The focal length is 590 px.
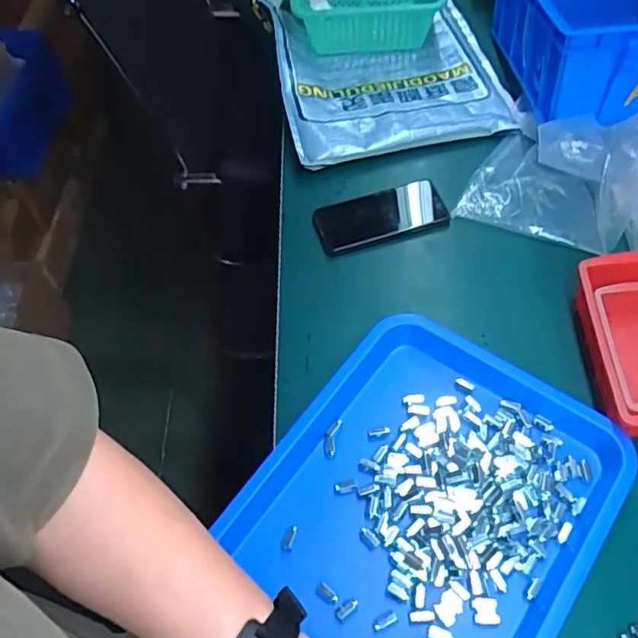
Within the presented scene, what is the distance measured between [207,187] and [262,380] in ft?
1.992

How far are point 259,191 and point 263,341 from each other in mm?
561

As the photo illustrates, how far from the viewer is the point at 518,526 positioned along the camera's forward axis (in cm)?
54.0

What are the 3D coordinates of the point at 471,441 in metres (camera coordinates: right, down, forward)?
(0.156, 0.126, 0.585)

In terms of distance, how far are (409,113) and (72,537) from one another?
742mm

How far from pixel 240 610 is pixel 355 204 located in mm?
569

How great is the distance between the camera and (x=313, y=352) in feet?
2.234

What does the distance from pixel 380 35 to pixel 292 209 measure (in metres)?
0.355

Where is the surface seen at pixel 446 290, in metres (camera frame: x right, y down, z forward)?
(0.157, -0.035, 0.717)

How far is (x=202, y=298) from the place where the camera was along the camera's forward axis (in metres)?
1.405

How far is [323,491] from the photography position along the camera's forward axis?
581 mm

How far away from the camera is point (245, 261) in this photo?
127.2cm

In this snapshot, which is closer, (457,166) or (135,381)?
(457,166)

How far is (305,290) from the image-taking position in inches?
28.06

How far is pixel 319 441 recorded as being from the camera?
0.608 metres

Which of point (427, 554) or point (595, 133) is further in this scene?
point (595, 133)

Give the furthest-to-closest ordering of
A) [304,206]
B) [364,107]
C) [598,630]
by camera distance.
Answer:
[364,107]
[304,206]
[598,630]

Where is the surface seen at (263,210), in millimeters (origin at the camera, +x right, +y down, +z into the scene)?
(-100, -198, 1101)

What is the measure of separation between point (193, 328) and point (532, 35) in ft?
3.235

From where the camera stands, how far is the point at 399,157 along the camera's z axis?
844 mm

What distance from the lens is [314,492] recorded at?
0.581m

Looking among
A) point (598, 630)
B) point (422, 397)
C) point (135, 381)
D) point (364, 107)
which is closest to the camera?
point (598, 630)

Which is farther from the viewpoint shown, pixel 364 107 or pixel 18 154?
pixel 18 154
